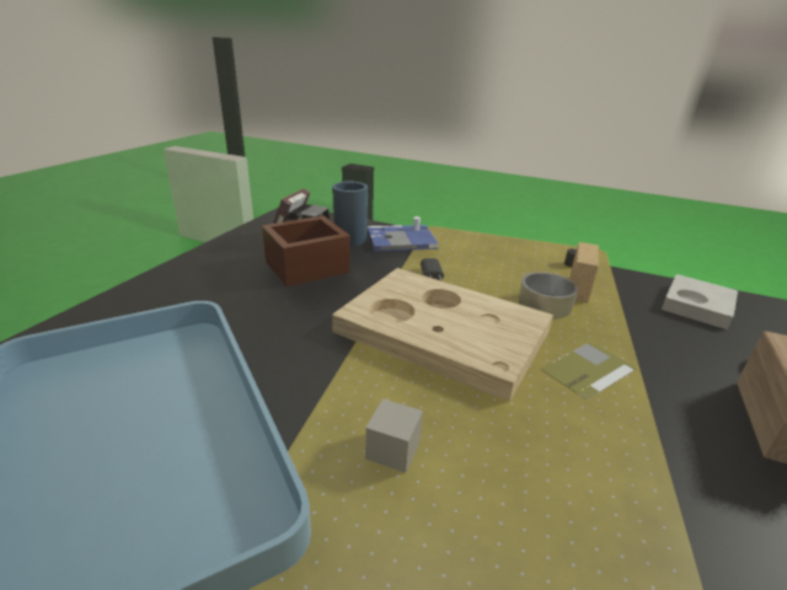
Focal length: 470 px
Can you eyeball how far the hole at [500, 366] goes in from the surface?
0.003 m
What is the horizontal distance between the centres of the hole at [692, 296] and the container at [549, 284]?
0.184 m
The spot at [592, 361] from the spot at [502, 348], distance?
0.102 m
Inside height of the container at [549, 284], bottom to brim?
0.027 m
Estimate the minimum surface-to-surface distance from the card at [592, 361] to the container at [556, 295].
0.052 m
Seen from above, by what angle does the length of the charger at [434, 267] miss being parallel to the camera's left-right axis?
85 deg
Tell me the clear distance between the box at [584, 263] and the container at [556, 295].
0.005 m
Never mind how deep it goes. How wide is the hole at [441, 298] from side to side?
0.046 m
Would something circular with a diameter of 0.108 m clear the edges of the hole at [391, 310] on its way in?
no
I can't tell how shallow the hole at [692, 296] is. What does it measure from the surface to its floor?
0.009 m
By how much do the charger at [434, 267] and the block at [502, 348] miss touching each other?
0.014 m
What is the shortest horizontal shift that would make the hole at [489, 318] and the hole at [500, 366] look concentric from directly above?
0.083 m
